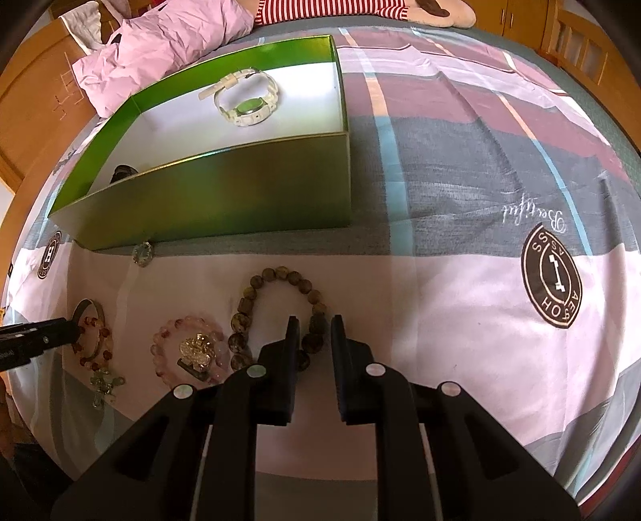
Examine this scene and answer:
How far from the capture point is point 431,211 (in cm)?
15.4

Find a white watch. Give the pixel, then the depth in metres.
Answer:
[246,100], 0.211 metres

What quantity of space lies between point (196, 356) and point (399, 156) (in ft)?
0.676

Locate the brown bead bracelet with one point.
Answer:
(277, 305)

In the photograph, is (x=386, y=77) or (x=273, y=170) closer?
(x=273, y=170)

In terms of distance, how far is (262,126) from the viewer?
0.218 meters

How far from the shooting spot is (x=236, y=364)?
124mm

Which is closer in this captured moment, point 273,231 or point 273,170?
point 273,170

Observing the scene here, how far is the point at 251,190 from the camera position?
0.123m

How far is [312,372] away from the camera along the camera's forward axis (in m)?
0.122

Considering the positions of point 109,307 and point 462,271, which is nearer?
point 462,271

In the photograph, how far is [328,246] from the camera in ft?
0.497

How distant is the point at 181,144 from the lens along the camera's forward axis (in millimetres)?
231

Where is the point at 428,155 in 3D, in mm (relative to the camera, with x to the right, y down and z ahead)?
(94, -88, 177)

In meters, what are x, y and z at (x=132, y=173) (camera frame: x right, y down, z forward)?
(-0.188, -0.090, 0.190)

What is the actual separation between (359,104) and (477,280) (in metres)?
0.204

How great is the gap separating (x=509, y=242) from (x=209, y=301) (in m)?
0.210

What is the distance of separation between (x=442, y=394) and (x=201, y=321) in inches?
5.40

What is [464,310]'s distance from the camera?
0.125 m
